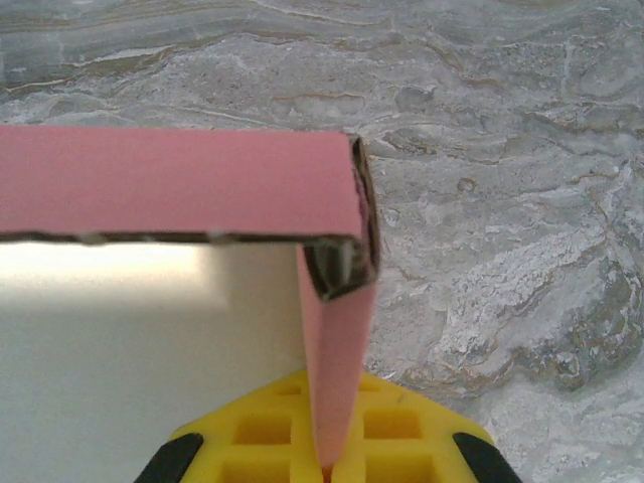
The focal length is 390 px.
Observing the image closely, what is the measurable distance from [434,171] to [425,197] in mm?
22

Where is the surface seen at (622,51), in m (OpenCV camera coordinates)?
(0.256, -0.163, 0.333)

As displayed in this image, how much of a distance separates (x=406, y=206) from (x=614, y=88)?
21.5 centimetres

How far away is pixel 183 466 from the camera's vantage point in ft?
0.184

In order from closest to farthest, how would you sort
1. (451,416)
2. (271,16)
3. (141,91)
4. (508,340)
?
(451,416) → (508,340) → (141,91) → (271,16)

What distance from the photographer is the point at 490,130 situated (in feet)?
0.982

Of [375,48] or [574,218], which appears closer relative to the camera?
[574,218]

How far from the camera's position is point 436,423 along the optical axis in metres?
0.066

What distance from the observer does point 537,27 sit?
1.087 feet

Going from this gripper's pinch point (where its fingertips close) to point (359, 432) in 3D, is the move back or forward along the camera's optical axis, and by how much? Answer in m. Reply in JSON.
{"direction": "back", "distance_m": 0.028}

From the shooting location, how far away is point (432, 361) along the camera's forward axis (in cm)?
24.8

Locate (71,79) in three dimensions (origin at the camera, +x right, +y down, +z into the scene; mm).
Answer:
(-178, -115, 276)

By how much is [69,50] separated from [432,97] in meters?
0.270

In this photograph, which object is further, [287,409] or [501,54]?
[501,54]

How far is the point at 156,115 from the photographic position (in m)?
0.275

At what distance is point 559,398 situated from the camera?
9.85 inches

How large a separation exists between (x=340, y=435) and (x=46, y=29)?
1.164ft

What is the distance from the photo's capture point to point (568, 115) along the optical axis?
31.0 centimetres

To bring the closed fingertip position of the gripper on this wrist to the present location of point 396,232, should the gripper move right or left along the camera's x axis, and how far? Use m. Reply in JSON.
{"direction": "right", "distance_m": 0.049}

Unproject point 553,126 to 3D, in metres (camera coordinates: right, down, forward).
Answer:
(0.181, -0.091, 0.306)

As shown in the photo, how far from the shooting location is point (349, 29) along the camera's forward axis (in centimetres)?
31.1

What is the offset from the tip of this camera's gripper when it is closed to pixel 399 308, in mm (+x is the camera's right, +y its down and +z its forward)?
(49, 8, 162)

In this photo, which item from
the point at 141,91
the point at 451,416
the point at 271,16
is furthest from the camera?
the point at 271,16

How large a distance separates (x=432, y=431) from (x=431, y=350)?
19.7 cm

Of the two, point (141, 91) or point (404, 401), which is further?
point (141, 91)

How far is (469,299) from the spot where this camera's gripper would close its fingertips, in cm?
19.4
